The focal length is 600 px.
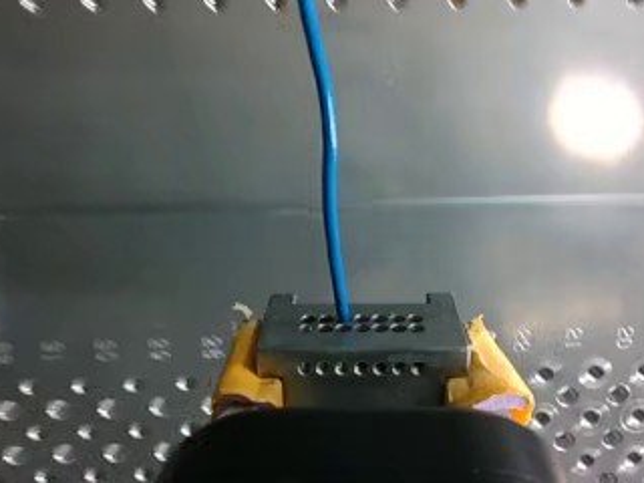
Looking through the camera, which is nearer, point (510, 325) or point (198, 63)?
point (198, 63)

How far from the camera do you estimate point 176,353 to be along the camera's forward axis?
23.4 cm

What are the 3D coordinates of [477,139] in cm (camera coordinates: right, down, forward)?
(5.5, -3.6, 21.3)

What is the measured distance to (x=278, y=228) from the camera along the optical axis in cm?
22.2

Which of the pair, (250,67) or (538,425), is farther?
(538,425)

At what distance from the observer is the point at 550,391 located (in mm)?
236

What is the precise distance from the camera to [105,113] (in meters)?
0.214

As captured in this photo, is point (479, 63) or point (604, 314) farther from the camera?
point (604, 314)

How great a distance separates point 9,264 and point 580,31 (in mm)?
218

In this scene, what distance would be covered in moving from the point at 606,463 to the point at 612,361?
0.151 ft

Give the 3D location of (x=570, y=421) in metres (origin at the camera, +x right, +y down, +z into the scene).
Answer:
(0.100, 0.073, 0.239)

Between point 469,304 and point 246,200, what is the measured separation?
9.3cm

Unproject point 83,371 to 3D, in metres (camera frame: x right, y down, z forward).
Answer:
(-0.091, 0.050, 0.237)

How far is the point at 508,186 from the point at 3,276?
0.614 ft

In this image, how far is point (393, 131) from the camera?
21.3 centimetres

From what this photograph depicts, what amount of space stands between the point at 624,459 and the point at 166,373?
0.189 m

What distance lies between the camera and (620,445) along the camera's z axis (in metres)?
0.242

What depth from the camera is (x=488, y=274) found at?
22.5 centimetres

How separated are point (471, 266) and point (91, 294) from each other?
14.2 cm

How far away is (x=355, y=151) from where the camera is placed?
21.5 centimetres

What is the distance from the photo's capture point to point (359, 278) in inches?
8.91
